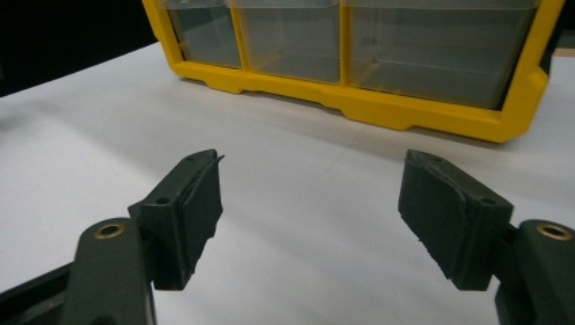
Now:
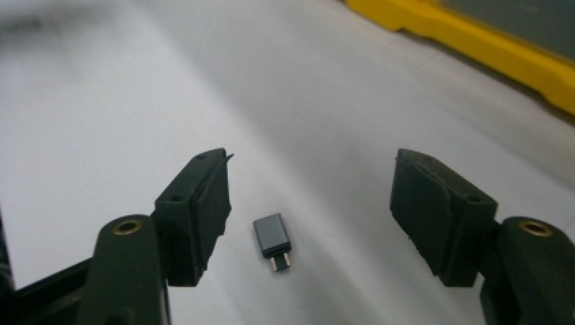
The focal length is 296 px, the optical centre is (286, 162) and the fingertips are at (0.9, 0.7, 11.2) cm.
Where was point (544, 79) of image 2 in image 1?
[316, 94]
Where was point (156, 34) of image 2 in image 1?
[61, 126]
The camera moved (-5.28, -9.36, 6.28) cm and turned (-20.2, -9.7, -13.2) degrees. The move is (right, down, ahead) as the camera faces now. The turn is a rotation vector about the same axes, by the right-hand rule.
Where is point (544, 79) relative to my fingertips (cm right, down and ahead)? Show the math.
Match in image 1: (316, 94)
Lens distortion: small
With the camera's turn undone = (316, 94) rotated by (20.2, 9.7, 13.2) degrees = (409, -18)
Parallax in x = 409 - 544 = -135 px
Pixels from centre = 409 - 286 = 123 px
Depth = (focal length · move right - pixels from centre · move ahead) / parallax = (296 · (-5.28) - 123 · 6.28) / (-135) = (-1562.88 - 772.44) / (-135) = -2335.32 / (-135) = 17.3 cm
Right of the camera = (x - centre x) · depth / focal length = (544 - 286) · 17.3 / 296 = 15.1 cm
Down from the camera = (y - centre y) · depth / focal length = (79 - 162) · 17.3 / 296 = -4.9 cm
Offset = (right, down, depth) - fingertips = (15.1, -4.9, 17.3) - (0.9, 0.7, 11.2) = (14.2, -5.6, 6.1) cm
Between the fingers? no
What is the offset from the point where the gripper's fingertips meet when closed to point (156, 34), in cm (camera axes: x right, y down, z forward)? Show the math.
Match in image 1: (61, 126)
Lens distortion: small
With the camera's turn undone = (61, 126) rotated by (20.2, 9.7, 13.2) degrees = (133, -27)
Parallax in y = -27 - 34 = -61 px
Pixels from centre = -27 - 162 = -189 px
Depth = (focal length · move down - pixels from centre · move ahead) / parallax = (296 · (-9.36) - (-189) · 6.28) / (-61) = (-2770.56 - (-1186.92)) / (-61) = -1583.64 / (-61) = 26.0 cm
Right of the camera ≈ -11.5 cm
Down from the camera ≈ -11.3 cm
Offset = (right, down, depth) - fingertips = (-11.5, -11.3, 26.0) - (0.9, 0.7, 11.2) = (-12.4, -12.0, 14.8) cm
Between the fingers? no
